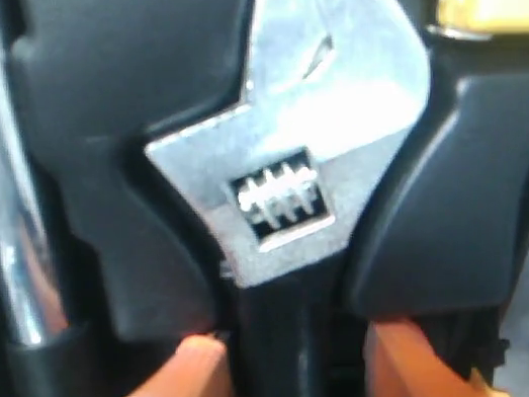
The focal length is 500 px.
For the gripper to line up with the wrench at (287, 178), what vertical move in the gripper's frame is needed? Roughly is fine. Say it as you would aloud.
five centimetres up
